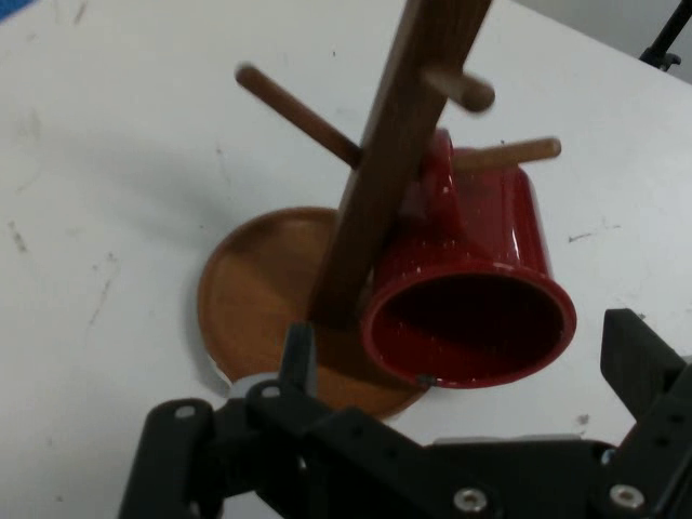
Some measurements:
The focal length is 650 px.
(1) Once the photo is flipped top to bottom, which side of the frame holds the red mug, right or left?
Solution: Right
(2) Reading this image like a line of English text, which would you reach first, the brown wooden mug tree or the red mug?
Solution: The brown wooden mug tree
